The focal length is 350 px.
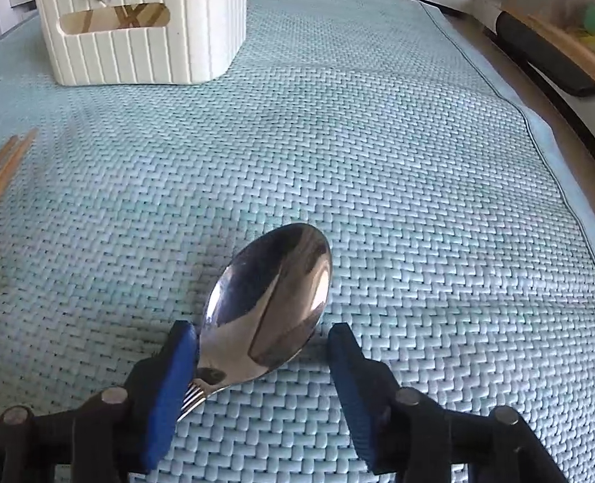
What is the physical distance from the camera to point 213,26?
7.92 inches

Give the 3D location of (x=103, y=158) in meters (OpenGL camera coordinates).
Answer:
(-0.110, 0.048, -0.172)

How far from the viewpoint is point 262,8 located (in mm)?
363

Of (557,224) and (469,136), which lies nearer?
(557,224)

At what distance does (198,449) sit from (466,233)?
16.1 cm

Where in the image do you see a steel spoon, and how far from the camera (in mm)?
(271, 292), 112 mm

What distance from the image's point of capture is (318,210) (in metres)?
0.169

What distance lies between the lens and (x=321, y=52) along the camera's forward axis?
0.961 ft

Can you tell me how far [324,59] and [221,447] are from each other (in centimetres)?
30.1

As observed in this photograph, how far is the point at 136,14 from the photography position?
18.5 centimetres

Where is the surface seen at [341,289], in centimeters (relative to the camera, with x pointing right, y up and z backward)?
(1.9, -2.0, -14.5)

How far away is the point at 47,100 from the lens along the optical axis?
0.706ft

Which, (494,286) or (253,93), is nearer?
(494,286)

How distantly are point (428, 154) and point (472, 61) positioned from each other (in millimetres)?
258

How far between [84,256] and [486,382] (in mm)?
184

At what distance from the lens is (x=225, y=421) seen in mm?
106

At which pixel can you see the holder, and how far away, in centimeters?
(148, 11), 18.5 centimeters

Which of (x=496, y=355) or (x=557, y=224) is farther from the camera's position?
(x=557, y=224)

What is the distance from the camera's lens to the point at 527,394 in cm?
11.9
